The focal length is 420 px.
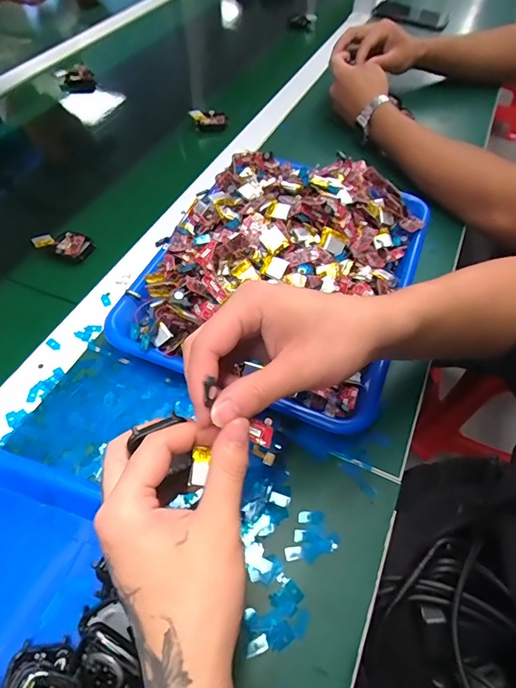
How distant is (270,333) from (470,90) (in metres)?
0.785

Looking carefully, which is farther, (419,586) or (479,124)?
(479,124)

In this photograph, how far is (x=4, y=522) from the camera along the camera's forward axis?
0.306 meters

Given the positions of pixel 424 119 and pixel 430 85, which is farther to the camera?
pixel 424 119

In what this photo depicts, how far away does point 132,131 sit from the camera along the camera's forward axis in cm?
123.8

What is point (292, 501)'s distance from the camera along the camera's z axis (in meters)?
0.328

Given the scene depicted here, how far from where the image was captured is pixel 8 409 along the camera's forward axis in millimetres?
359

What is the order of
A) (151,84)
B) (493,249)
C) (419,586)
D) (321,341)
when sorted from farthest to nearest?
(151,84) → (493,249) → (419,586) → (321,341)

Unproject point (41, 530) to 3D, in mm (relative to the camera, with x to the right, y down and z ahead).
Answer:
(-156, 134, 305)

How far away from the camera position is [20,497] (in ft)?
1.027

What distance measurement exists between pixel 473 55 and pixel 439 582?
75.7 cm

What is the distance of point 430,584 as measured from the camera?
33.3cm

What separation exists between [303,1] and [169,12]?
1.245m

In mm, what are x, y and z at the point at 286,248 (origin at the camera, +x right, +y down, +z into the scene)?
(26, -85, 380)

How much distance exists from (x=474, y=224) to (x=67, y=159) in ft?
3.801

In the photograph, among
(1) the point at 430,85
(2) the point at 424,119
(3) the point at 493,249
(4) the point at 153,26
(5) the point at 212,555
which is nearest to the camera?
(5) the point at 212,555

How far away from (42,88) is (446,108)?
3.320 ft

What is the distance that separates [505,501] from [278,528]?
16.5cm

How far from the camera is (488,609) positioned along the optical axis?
0.319 metres

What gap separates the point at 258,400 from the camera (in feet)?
0.764

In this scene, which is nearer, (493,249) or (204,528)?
(204,528)

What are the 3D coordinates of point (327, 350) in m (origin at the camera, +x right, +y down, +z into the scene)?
(0.039, 0.004, 0.241)

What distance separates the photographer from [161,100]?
128.7 cm
